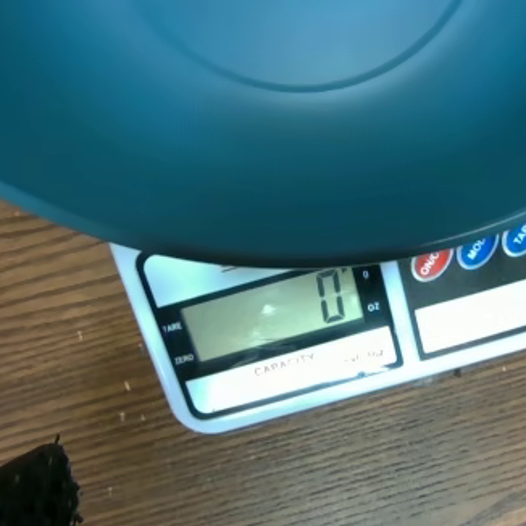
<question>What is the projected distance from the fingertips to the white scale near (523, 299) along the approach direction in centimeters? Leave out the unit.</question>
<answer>7.5</answer>
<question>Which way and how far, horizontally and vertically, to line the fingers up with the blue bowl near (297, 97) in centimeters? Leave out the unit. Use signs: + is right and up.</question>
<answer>[-0.9, 5.7]</answer>
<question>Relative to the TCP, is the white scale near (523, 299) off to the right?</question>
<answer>Yes.</answer>
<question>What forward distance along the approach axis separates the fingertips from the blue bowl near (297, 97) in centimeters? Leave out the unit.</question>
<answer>8.2</answer>
